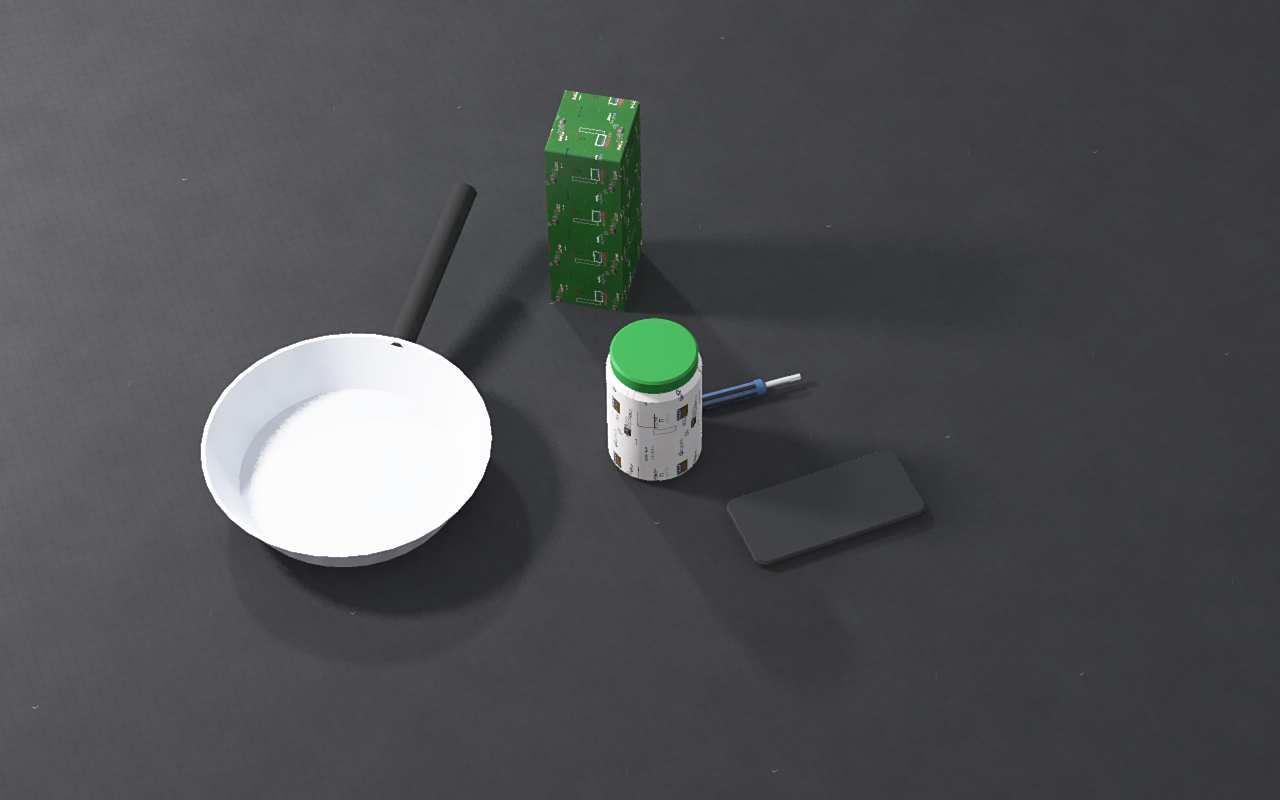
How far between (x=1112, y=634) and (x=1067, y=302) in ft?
1.180

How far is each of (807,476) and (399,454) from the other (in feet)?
1.126

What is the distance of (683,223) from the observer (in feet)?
9.420

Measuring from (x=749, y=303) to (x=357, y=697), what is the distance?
527mm

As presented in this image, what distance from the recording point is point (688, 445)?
104.50 inches

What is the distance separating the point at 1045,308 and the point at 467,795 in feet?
2.299

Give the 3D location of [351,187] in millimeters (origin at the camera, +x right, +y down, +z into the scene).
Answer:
(-262, -193, 2904)

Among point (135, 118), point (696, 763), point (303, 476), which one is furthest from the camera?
point (135, 118)

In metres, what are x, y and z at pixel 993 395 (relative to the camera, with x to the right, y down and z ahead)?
(0.302, -0.004, 2.736)

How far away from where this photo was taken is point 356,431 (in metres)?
2.712

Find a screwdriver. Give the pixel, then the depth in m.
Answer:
[741,392], 2.725 m

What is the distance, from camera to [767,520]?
264.0cm

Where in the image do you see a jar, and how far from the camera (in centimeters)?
(654,399), 259.4 centimeters

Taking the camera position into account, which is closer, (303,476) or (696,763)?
(696,763)

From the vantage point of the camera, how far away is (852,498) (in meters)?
2.654

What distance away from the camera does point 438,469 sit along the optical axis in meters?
2.684

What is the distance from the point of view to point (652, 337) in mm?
2614

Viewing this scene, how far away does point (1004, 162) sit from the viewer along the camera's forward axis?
9.570ft

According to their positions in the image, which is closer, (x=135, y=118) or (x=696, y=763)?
(x=696, y=763)
